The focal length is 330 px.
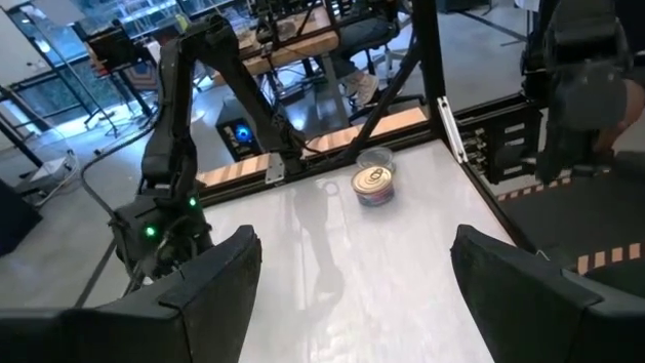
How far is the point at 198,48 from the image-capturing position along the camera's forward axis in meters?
0.558

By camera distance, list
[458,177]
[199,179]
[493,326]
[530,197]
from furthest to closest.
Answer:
[530,197]
[199,179]
[458,177]
[493,326]

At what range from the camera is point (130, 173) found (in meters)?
3.190

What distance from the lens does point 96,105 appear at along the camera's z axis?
4145 millimetres

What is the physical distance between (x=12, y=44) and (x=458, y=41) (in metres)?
4.977

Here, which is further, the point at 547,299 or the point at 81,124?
the point at 81,124

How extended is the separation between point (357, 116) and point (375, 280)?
2.065 metres

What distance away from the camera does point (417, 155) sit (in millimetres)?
779

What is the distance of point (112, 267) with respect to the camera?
216.5 centimetres

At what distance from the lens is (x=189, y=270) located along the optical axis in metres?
0.074

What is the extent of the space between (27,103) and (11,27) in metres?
0.851

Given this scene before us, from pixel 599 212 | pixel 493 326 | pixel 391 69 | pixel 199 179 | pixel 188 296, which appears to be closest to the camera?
pixel 188 296

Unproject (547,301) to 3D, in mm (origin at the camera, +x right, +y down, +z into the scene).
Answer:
(45, 24, 65)

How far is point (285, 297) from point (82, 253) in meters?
2.481

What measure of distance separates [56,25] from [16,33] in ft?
1.384

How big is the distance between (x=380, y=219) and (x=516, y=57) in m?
2.821

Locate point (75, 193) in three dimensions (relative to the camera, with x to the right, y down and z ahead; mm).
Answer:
(-2428, 116, 3242)

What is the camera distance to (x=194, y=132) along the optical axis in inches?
135.47

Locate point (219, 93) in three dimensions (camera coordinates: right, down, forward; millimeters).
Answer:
(-1249, -1067, 4051)

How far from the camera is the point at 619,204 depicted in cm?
151.6

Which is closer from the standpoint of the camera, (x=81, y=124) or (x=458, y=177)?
(x=458, y=177)

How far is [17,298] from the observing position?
2.175m

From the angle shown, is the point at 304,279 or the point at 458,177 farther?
the point at 458,177
